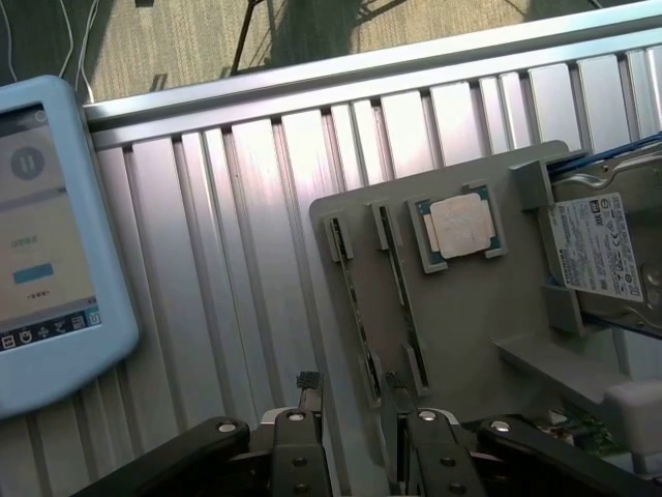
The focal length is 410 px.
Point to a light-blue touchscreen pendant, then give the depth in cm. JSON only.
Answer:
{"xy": [53, 228], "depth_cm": 29.1}

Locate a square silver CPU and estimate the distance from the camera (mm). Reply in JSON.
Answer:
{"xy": [460, 228], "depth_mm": 302}

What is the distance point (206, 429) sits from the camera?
0.314 ft

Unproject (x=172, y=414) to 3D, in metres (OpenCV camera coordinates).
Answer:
(-0.126, 0.129, 0.324)

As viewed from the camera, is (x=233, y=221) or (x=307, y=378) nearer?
(x=307, y=378)

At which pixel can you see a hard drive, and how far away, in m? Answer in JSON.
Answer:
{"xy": [604, 242], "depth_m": 0.240}

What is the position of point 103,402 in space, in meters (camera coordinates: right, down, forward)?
(-0.182, 0.119, 0.324)

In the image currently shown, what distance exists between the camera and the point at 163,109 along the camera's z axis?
0.319 m

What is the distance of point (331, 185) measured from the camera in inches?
12.65

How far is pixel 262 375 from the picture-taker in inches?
12.73

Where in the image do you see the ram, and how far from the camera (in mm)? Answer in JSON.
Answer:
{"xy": [352, 294], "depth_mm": 308}

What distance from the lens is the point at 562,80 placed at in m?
0.321

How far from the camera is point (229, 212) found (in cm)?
32.2

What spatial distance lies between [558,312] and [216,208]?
0.893 ft

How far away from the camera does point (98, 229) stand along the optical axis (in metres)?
0.289

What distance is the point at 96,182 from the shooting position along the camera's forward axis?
0.295m

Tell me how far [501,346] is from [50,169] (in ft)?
1.177

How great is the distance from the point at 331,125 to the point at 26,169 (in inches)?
8.93

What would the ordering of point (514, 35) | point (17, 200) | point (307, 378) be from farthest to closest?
point (514, 35), point (17, 200), point (307, 378)

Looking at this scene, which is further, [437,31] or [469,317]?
[437,31]

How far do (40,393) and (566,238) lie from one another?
0.383m

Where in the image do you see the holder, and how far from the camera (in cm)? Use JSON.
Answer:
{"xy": [486, 320], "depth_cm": 31.6}
